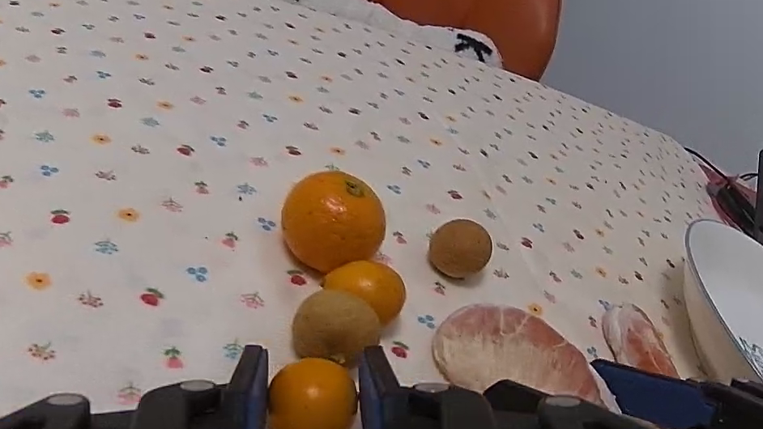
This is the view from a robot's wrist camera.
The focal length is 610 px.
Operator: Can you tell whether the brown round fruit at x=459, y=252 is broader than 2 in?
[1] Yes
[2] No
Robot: 2
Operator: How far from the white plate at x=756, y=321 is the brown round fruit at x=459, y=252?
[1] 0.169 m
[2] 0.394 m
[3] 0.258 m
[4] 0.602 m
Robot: 3
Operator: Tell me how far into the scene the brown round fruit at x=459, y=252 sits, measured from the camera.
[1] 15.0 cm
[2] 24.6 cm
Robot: 2
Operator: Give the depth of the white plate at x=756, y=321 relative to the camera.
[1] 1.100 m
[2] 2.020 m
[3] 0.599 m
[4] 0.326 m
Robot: 4
